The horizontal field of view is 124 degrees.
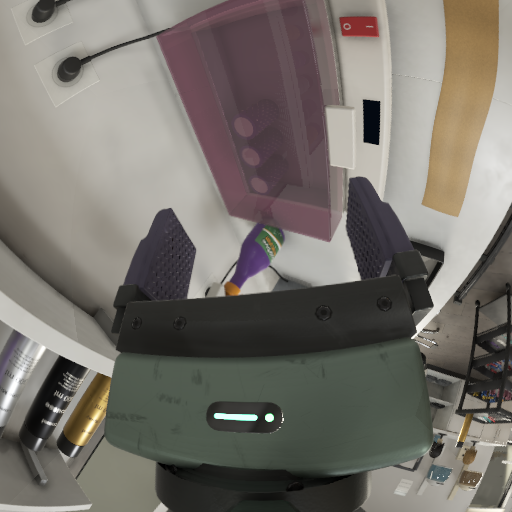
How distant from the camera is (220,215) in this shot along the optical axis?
56.9 cm

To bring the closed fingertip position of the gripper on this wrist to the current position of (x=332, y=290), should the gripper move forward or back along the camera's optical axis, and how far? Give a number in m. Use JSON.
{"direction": "back", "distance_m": 0.065}

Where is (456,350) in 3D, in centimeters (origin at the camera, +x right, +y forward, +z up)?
(222.3, 179.6, -104.8)

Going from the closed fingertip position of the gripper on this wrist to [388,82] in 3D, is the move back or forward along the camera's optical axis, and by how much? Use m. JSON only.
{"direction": "forward", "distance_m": 0.022}

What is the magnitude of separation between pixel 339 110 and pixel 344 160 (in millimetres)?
49

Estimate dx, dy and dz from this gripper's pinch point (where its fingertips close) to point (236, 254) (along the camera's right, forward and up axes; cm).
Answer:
(-6.0, 54.5, -1.8)

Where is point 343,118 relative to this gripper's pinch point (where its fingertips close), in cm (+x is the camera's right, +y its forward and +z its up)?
(6.8, 3.2, 9.1)

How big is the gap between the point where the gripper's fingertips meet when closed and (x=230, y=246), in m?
0.516

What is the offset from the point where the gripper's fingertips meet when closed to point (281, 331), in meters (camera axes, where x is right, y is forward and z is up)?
(0.003, -0.069, -0.042)

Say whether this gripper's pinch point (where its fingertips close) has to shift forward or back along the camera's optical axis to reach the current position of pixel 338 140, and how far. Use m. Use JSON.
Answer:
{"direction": "forward", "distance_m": 0.051}

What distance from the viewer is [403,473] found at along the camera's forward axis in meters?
1.791

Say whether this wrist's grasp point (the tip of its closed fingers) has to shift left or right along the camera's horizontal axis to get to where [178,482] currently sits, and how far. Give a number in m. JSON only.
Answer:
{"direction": "left", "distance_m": 0.022}

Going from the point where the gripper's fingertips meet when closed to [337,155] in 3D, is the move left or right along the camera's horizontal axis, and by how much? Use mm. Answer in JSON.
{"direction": "right", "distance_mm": 71}

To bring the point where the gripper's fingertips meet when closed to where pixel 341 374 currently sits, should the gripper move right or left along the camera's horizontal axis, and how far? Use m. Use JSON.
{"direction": "right", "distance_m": 0.017}

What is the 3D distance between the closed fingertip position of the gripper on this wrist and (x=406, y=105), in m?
0.230

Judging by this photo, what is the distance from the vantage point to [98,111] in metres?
0.252

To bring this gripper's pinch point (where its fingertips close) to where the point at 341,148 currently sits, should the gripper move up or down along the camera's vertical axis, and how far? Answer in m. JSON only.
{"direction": "up", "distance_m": 0.074}

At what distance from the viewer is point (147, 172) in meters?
0.368

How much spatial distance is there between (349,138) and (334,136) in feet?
0.045

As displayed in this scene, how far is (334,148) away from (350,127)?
28mm
